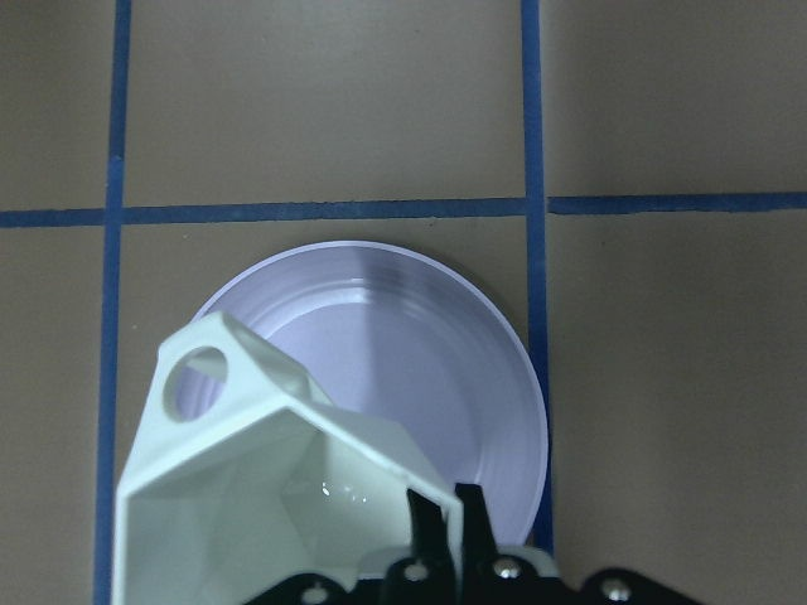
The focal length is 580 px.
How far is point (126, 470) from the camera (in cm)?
15.1
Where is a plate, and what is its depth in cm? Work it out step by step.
Pixel: (405, 343)
Endpoints: (275, 256), (546, 458)
Size in pixels = sqrt((546 - 275)^2 + (458 - 256)^2) = 338 px
Actual size ≈ 16.6 cm
Depth = focal length * actual size / size in pixels = 580 * 16.6 / 338 = 28.5 cm
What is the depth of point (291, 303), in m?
0.311
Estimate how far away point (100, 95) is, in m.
0.335
